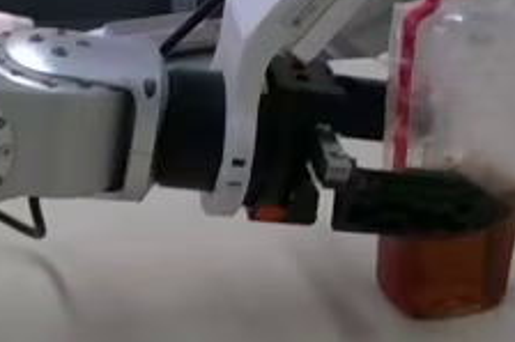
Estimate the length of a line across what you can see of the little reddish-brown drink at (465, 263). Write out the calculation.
Physical size ≈ 6.4 cm
Edge pixels: (379, 290), (513, 249)
Size in pixels = sqrt((513 - 379)^2 + (290 - 249)^2) = 140 px
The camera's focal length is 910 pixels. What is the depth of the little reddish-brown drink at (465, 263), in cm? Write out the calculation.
Depth = focal length * physical size / size in pixels = 910 * 6.4 / 140 = 41.6 cm
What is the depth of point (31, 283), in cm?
42.7
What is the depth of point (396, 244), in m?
0.397
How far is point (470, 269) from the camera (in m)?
0.406
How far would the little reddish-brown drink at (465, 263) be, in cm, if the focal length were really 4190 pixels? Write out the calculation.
Depth = focal length * physical size / size in pixels = 4190 * 6.4 / 140 = 191.5 cm
